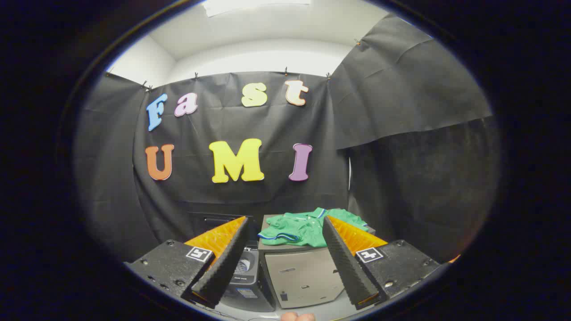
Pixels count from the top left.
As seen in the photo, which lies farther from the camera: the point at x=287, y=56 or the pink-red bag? I can't see the pink-red bag here.
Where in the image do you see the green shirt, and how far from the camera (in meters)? x=308, y=228, 0.456m
